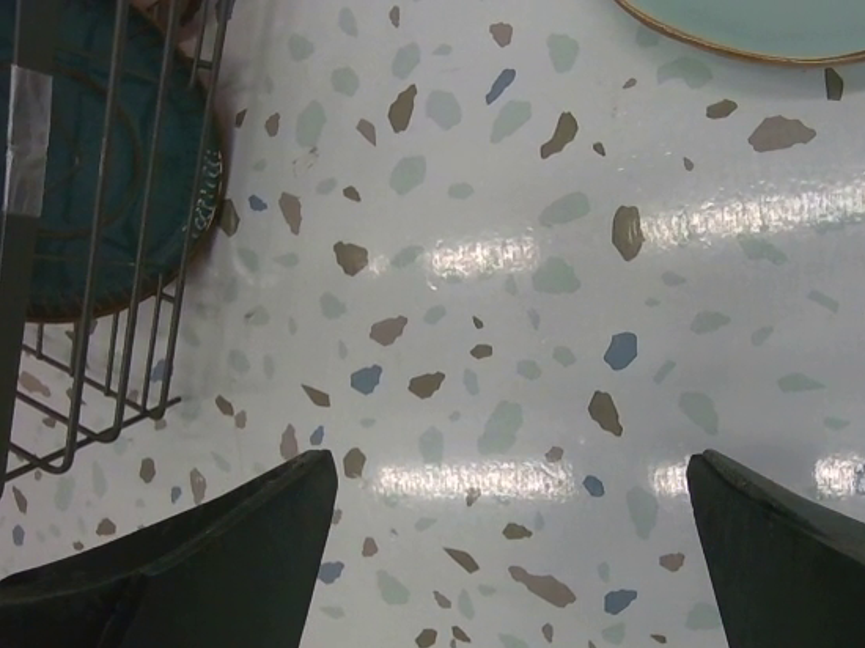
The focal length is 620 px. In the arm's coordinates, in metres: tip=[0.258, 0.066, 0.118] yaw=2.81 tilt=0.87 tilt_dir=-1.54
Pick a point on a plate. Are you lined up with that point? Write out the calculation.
Plate: pixel (804, 32)
Where the gripper would land if lowered straight down: (614, 411)
Offset right in the image ≈ 0.066 m
Offset up in the image ≈ 0.133 m
Image right, in the arm's axes = (cos(yaw), sin(yaw)) = (cos(2.81), sin(2.81)) = (-0.946, 0.326)
Image up, in the arm's axes = (-sin(yaw), cos(yaw)) = (-0.326, -0.946)
Move = offset right × image right + offset up × image up = 0.066 × (-0.946, 0.326) + 0.133 × (-0.326, -0.946) = (-0.106, -0.104) m
New position = tip + move = (0.258, 0.066) + (-0.106, -0.104) = (0.152, -0.038) m
Length of the move = √((-0.106)² + (-0.104)²) = 0.148 m
Lined up (within 0.02 m)? 0.148 ≥ 0.02, so no
